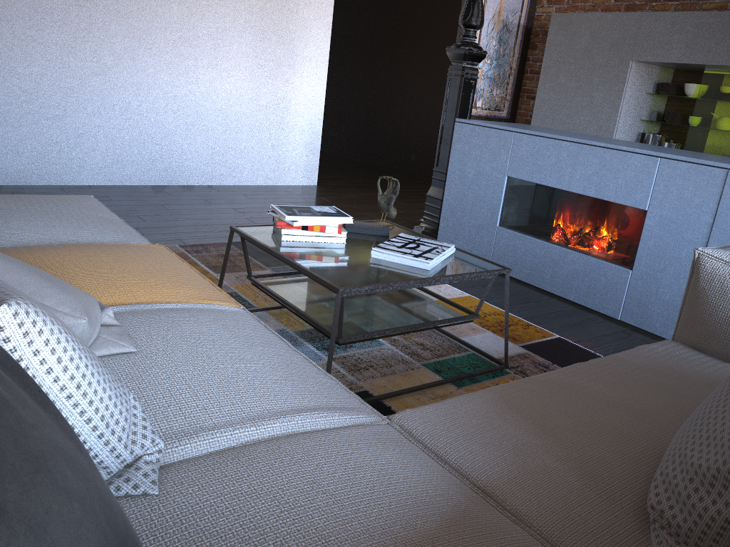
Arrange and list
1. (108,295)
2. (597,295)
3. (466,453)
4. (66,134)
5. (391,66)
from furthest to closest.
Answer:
1. (391,66)
2. (66,134)
3. (597,295)
4. (108,295)
5. (466,453)

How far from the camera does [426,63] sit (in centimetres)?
682

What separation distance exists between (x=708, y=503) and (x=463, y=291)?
2495mm

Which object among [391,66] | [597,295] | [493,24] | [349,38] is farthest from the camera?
[349,38]

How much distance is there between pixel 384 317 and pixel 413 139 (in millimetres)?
5125

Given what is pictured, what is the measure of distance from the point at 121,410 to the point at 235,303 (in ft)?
2.98

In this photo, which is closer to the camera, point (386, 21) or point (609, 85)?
point (609, 85)

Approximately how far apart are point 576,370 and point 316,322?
2.83 ft

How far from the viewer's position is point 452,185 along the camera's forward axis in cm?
399

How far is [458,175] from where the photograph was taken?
3.95 m

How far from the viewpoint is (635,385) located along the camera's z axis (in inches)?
58.4

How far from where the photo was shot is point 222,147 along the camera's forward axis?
210 inches

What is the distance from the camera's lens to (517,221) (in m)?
3.62

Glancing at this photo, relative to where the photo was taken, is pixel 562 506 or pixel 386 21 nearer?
pixel 562 506

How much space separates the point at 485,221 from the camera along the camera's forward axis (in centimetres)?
379

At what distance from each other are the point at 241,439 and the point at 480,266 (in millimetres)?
1411

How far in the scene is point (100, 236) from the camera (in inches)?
88.7

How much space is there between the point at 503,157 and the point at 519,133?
0.17 m

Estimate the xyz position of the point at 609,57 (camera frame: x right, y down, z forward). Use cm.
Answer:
(214, -193, 554)

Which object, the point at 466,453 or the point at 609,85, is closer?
the point at 466,453

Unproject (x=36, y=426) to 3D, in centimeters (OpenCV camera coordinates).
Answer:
(-31, 14, 60)

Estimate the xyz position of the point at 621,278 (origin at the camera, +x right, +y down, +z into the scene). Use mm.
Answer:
(1260, 3, 3108)

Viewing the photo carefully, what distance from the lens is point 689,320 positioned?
185cm
